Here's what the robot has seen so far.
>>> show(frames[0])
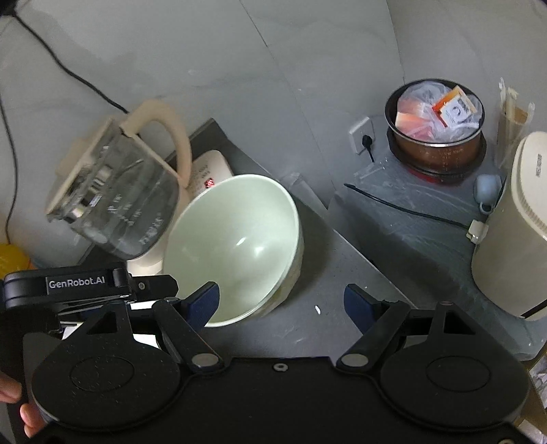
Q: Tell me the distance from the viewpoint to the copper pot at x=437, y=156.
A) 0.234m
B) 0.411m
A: B
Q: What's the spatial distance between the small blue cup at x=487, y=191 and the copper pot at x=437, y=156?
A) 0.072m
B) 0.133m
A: B
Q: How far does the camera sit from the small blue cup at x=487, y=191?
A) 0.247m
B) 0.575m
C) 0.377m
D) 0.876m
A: C
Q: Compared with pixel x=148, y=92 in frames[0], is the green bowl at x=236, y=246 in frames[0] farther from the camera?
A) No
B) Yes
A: A
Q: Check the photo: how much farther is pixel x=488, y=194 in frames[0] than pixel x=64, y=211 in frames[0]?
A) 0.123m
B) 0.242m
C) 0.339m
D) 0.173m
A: D
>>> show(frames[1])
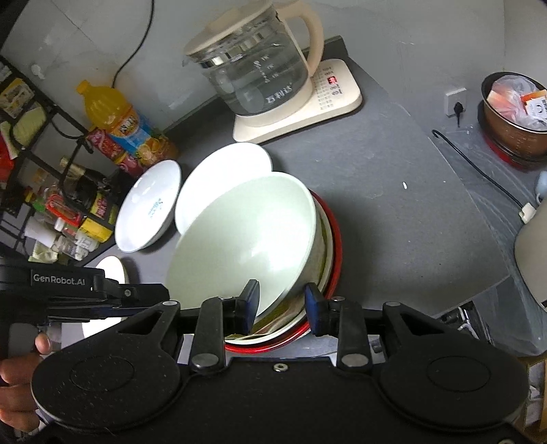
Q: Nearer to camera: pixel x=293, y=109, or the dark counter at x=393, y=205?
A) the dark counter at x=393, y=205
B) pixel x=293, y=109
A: A
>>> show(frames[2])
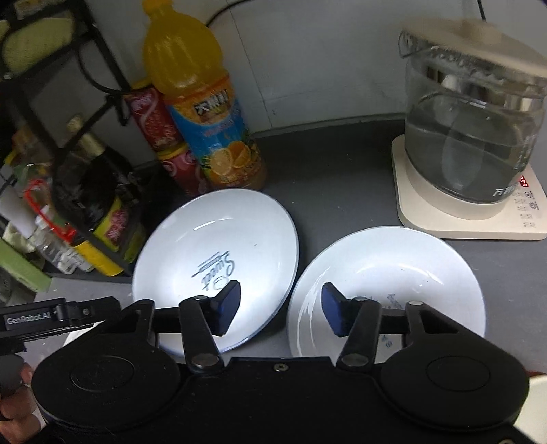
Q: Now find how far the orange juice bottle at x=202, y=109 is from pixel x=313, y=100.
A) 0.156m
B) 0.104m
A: A
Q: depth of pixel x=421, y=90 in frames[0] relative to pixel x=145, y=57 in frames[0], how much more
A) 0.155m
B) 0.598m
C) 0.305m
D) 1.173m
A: A
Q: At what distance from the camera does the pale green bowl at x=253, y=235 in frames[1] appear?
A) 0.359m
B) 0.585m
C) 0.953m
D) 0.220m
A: D
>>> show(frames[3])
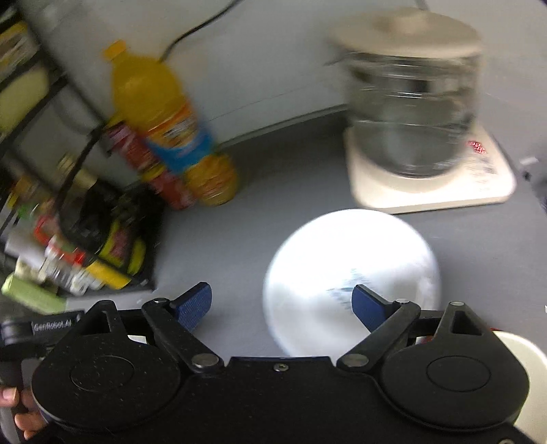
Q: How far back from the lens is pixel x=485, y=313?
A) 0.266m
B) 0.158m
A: B
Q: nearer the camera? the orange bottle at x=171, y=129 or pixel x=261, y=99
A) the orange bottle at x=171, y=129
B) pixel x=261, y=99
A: A
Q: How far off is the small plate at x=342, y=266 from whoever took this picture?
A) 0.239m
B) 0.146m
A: A
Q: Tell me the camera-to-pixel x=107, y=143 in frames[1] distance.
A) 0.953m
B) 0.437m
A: B
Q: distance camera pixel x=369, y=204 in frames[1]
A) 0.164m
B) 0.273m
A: B
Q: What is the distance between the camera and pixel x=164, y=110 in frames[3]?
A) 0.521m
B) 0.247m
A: B
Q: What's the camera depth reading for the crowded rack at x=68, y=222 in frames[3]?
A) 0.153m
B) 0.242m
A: B
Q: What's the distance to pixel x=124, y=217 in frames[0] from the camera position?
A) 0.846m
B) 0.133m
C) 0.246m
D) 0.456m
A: C
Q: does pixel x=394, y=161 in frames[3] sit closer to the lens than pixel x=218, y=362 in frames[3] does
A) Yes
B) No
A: B
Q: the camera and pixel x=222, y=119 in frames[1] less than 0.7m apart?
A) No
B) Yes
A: B
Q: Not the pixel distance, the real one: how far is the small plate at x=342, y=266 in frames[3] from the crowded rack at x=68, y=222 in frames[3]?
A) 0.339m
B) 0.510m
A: A
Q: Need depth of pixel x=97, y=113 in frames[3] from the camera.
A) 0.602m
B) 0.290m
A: B
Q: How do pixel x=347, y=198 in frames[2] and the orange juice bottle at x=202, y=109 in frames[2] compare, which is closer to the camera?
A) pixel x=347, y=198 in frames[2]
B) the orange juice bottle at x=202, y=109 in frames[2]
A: B
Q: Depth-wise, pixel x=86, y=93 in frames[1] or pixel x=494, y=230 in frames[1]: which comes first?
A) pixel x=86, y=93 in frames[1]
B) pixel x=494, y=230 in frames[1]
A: A
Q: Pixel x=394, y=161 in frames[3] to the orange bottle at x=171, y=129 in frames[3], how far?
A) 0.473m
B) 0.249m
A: B
